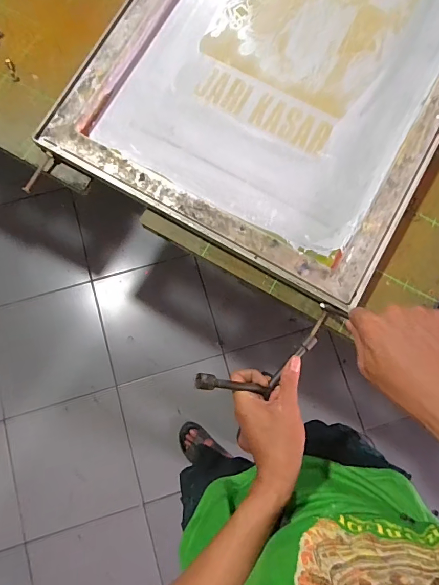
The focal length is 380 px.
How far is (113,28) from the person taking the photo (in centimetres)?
54.0

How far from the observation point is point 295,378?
1.506 ft

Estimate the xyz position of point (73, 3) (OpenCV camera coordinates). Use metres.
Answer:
(-0.238, -0.472, 0.598)

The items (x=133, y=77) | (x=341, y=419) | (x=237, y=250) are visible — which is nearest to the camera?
(x=237, y=250)

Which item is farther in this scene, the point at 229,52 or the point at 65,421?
the point at 65,421

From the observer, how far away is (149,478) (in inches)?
53.74

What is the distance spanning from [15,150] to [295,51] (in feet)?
1.446

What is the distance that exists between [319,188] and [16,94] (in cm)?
47.8

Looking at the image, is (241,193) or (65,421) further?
(65,421)

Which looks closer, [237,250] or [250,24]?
[237,250]

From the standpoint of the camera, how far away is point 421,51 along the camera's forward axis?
1.842 feet

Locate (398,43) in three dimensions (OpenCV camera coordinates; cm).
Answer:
(26.8, -37.4, 56.3)

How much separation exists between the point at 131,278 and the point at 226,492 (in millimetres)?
1117

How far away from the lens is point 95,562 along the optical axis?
132.6cm

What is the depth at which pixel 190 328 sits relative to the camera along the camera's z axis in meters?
1.479

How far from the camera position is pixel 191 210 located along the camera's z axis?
0.492 meters

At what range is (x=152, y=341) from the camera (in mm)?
1439

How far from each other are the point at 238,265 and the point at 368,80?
341 mm

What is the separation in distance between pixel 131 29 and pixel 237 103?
189 mm

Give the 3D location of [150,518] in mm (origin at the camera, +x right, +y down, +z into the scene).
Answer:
(-245, 794, 1333)

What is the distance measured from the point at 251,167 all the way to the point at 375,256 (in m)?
0.207

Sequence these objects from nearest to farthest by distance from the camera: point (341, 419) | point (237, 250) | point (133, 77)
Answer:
point (237, 250), point (133, 77), point (341, 419)

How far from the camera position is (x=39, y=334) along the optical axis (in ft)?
4.914
